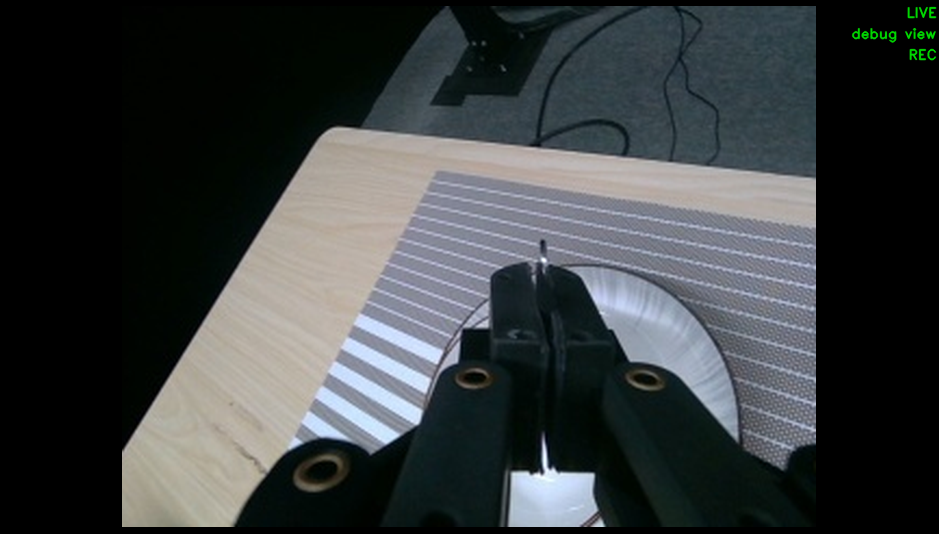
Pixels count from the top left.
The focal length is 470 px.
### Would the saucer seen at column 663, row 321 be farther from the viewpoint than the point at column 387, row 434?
no

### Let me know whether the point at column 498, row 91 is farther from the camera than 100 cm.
yes

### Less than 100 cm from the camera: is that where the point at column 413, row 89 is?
no

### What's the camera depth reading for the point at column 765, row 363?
Approximately 25 cm.

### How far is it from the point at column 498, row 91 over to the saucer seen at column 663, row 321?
It comes to 139 cm.

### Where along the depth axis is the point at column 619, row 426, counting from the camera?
The point at column 619, row 426 sits about 6 cm away.

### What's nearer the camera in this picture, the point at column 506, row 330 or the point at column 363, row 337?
That would be the point at column 506, row 330.

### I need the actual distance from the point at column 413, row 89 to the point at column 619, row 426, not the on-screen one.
Approximately 183 cm.

